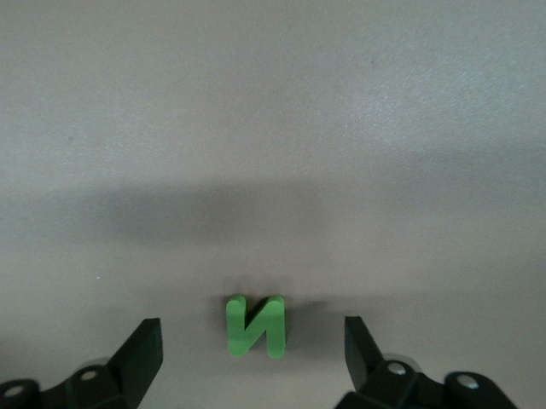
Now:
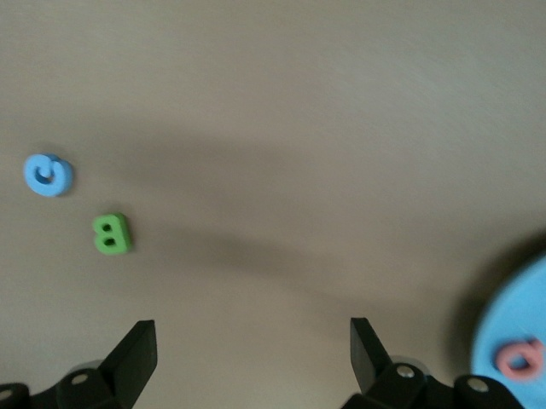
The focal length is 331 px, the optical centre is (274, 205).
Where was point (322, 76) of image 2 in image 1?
[499, 229]
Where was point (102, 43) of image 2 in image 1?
[201, 280]
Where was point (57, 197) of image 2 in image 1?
out of view
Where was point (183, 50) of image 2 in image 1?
[305, 257]
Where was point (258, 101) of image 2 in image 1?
[421, 287]
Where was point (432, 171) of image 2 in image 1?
out of view
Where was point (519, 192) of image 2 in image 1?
out of view
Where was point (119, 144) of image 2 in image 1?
[253, 389]
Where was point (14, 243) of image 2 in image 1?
out of view
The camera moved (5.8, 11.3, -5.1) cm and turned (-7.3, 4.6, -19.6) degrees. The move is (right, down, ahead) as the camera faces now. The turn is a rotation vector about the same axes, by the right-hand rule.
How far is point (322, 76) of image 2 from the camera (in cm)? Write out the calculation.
Same point in image 1: (499, 229)
Lens distortion: small
Corrected for the turn = (499, 229) rotated by (7.3, -4.6, 19.6) degrees = (447, 253)
Parallax in y = 253 - 76 = 177 px
Pixels from centre = 253 - 205 = 48 px
Depth = (focal length × move down - pixels from centre × move ahead) / parallax = (331 × 11.3 - 48 × (-5.1)) / 177 = (3740.3 - (-244.8)) / 177 = 3985.1 / 177 = 22.5 cm
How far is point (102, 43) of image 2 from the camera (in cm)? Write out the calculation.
Same point in image 1: (201, 280)
Lens distortion: small
Corrected for the turn = (201, 280) rotated by (7.3, -4.6, 19.6) degrees = (160, 205)
Parallax in y = 205 - 43 = 162 px
Pixels from centre = 205 - 205 = 0 px
Depth = (focal length × move down - pixels from centre × move ahead) / parallax = (331 × 11.3 - 0 × (-5.1)) / 162 = (3740.3 - 0) / 162 = 3740.3 / 162 = 23.1 cm
